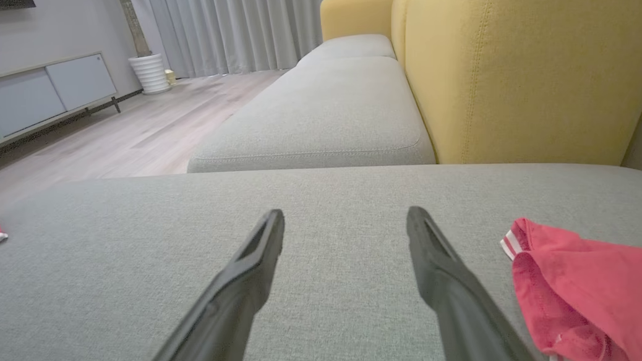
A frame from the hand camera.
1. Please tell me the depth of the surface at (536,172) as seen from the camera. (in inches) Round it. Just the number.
16
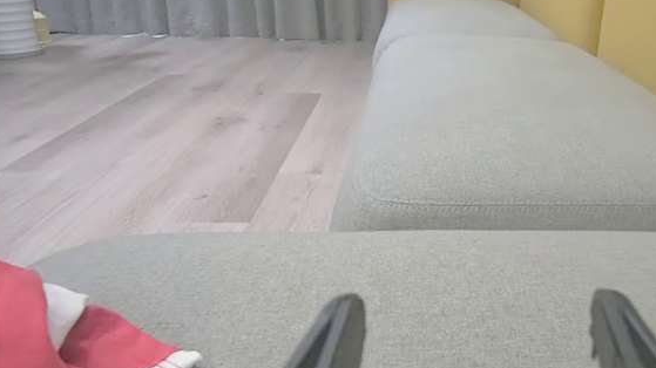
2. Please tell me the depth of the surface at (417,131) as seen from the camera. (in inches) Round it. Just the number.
30
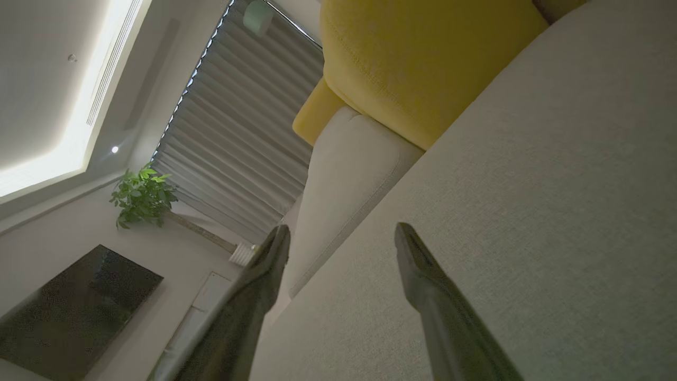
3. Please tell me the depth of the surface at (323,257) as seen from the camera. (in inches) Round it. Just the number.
28
